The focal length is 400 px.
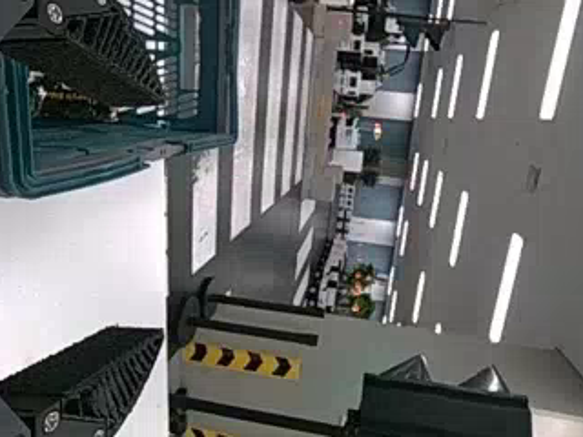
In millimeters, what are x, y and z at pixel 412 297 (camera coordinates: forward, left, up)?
(9272, -2891, -1889)

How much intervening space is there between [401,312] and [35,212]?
10.833 meters

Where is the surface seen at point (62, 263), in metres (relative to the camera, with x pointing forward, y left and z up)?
(0.445, 0.251, -0.049)

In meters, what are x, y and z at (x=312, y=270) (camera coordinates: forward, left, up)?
(10.036, -0.547, -1.320)

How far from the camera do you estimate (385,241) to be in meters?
13.255

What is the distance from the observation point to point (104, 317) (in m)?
0.533

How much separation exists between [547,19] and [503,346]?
334.7cm

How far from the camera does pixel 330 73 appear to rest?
282.07 inches

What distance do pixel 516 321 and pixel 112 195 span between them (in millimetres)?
4133

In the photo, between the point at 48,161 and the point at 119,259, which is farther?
the point at 119,259

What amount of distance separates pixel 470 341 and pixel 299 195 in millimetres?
4009

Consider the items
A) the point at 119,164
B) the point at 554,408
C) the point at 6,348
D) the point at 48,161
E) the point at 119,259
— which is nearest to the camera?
the point at 48,161

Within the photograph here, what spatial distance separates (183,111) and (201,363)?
247.0 centimetres

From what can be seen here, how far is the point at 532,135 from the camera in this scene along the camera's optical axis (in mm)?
3882

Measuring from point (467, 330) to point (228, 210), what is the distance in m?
3.803

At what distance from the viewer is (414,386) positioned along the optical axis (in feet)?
5.625

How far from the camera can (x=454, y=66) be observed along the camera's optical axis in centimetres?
821.6

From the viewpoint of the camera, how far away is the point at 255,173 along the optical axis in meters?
3.879

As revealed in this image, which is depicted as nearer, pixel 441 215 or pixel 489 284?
pixel 489 284

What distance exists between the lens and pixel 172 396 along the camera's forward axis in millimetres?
1807

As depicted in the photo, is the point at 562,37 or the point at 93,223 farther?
the point at 562,37

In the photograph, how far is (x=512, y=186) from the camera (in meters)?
4.255

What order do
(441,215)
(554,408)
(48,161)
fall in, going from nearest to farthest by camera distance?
1. (48,161)
2. (554,408)
3. (441,215)
